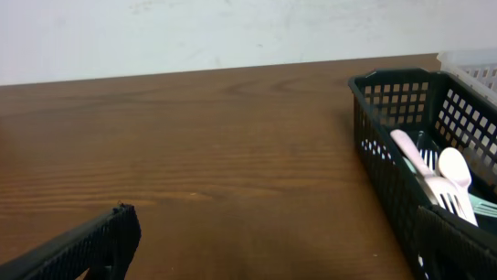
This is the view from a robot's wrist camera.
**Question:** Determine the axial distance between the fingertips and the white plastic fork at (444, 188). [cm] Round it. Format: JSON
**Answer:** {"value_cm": 14}

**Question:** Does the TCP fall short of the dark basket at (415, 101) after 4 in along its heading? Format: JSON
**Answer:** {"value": true}

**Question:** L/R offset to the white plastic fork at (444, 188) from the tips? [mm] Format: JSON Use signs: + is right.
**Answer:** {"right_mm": 158}

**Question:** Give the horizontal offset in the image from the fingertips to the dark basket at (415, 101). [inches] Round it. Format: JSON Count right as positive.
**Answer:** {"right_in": 7}

